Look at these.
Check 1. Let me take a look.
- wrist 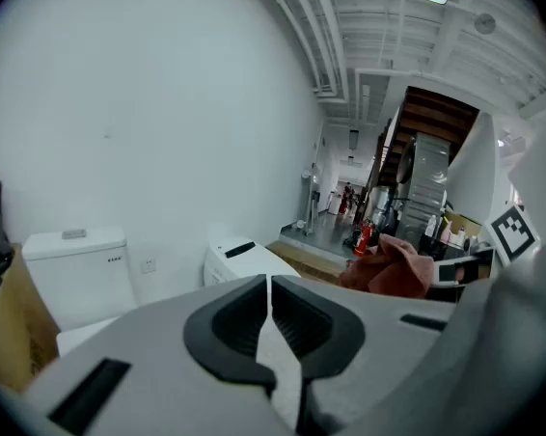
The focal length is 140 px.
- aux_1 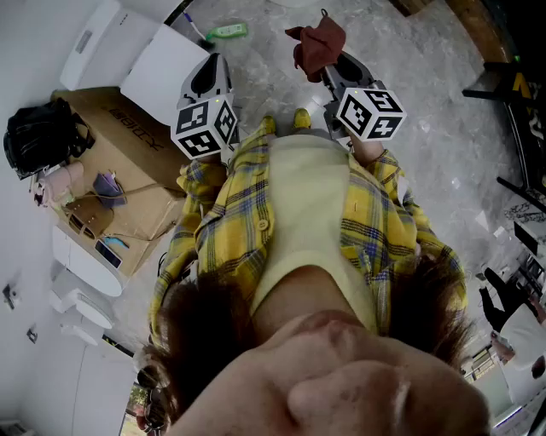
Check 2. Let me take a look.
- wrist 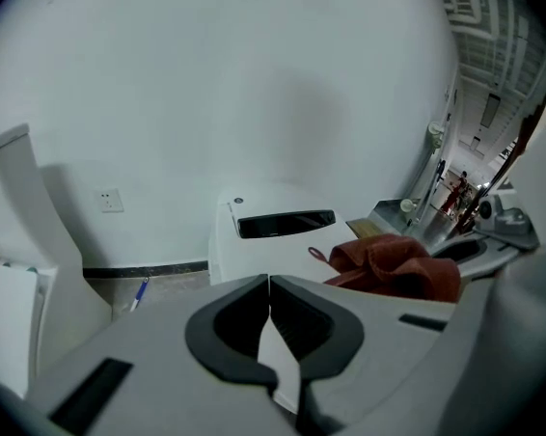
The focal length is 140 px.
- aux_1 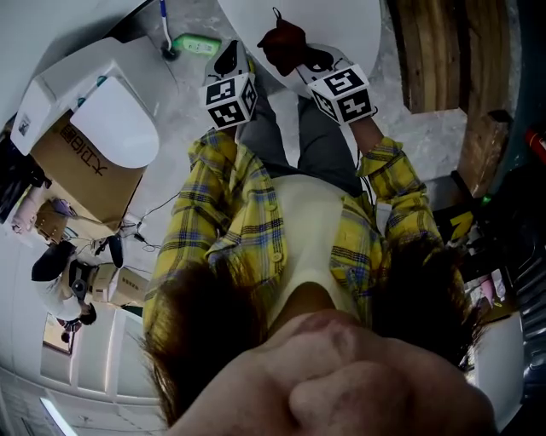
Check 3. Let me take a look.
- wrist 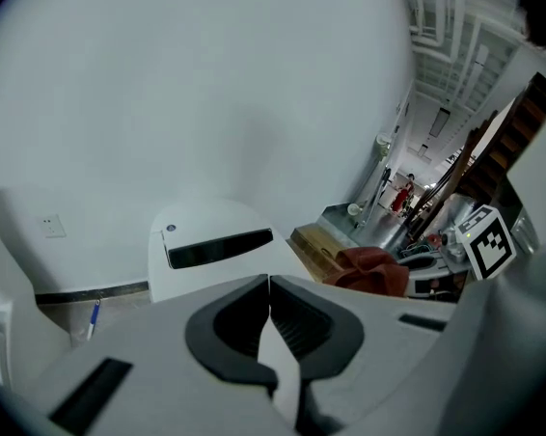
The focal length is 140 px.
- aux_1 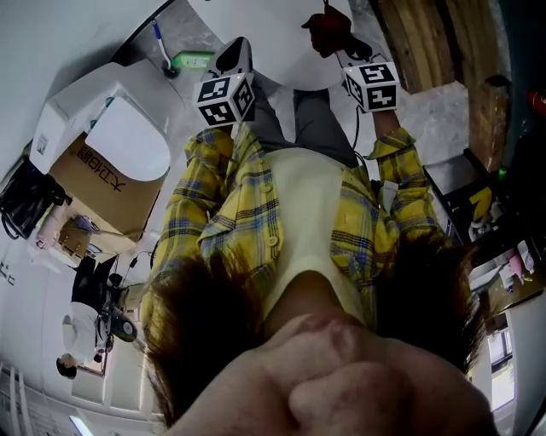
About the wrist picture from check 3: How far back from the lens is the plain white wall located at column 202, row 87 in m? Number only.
0.26
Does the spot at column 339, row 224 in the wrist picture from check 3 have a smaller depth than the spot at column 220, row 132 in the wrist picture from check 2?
No.
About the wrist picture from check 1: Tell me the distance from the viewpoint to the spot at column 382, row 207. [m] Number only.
2.20
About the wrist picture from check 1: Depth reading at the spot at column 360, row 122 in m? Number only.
2.46
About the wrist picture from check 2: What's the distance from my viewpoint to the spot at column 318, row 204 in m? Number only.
0.43
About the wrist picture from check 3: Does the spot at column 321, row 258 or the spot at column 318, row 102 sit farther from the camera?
spot at column 321, row 258
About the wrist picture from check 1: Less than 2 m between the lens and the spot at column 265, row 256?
Yes.
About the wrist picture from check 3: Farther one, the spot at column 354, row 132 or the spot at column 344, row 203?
spot at column 344, row 203
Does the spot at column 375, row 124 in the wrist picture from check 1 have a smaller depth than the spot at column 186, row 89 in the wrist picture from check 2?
No.
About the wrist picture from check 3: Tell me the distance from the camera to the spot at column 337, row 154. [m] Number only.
0.87
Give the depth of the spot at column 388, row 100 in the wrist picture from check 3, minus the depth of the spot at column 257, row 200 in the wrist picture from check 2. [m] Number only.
0.55
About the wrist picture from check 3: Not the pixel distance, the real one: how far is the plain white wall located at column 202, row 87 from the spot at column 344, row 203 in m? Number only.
1.82
